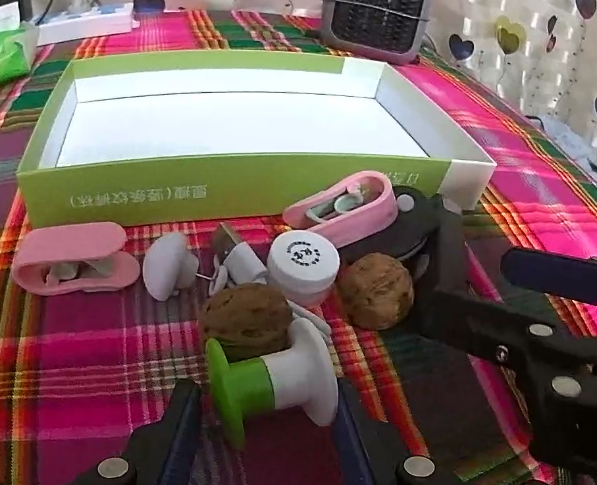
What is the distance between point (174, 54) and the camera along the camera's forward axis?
0.259 meters

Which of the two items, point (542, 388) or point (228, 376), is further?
point (228, 376)

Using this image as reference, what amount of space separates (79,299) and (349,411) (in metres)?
0.112

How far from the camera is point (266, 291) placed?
0.135 m

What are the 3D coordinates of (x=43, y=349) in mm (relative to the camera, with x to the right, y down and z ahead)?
(-93, 38, 123)

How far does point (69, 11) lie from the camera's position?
1.275 ft

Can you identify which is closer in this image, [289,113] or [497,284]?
[497,284]

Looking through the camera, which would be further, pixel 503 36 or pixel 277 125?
pixel 503 36

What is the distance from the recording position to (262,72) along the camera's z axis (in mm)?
290

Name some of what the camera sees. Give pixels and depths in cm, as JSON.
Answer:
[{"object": "green-and-white spool", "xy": [272, 382], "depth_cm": 11.0}, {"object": "empty green-and-white box", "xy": [245, 198], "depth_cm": 18.4}, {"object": "grey fan heater", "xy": [374, 4], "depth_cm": 39.4}, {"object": "white jar", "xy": [305, 267], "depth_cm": 15.1}]

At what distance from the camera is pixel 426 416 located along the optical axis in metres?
0.135

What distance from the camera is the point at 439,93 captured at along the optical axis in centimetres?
39.8

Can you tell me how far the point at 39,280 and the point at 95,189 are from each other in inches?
1.74

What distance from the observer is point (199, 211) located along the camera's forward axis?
18.1cm

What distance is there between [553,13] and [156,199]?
83.8 centimetres

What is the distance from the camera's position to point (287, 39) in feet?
1.455

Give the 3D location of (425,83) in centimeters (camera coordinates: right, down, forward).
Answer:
(14.3, -18.0, 41.5)

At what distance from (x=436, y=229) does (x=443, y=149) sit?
111mm
